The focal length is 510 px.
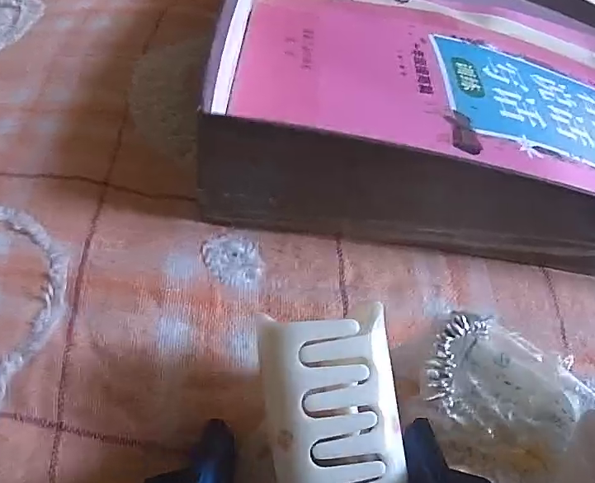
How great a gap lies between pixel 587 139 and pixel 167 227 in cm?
20.6

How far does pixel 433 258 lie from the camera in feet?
0.529

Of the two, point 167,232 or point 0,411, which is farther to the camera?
point 167,232

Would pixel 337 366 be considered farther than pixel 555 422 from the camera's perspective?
No

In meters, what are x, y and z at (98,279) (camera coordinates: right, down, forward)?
(-0.056, 0.009, 0.136)

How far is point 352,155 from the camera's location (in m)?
0.133

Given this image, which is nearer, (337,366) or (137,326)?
(337,366)

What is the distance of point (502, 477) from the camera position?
0.399 ft

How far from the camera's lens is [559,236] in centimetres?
15.4

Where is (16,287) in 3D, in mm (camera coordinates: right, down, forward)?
(-81, 11, 130)

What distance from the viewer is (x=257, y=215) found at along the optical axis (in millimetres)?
152

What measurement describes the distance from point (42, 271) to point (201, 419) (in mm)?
64

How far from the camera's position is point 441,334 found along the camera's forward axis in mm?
123

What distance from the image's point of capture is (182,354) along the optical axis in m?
0.128

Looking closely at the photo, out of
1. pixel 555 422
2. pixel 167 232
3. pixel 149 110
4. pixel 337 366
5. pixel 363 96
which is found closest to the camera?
pixel 337 366

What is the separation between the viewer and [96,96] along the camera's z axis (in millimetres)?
188

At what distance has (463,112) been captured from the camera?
21.3 cm

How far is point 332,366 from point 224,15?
137 millimetres

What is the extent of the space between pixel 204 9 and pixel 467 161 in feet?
0.566

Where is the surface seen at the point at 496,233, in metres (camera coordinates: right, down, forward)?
(0.064, -0.004, 0.155)

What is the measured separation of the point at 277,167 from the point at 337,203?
0.022 metres

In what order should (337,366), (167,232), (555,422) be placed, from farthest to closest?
(167,232)
(555,422)
(337,366)

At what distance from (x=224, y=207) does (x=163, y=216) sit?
0.020 m
